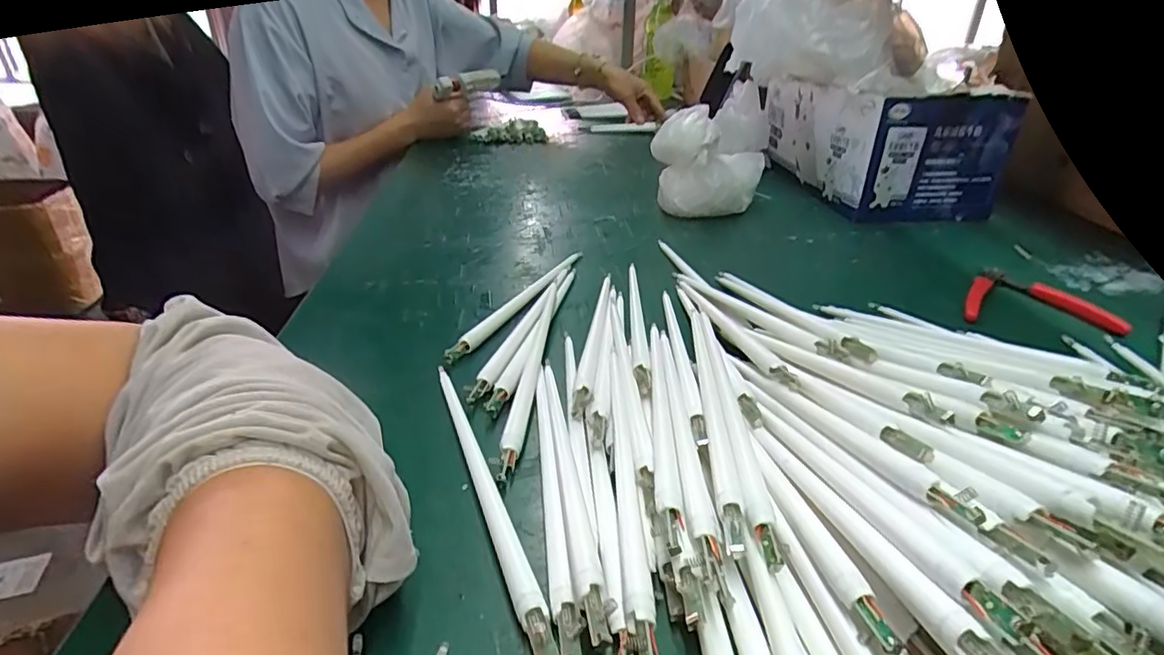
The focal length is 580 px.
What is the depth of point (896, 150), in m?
0.670
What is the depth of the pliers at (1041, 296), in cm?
47.4
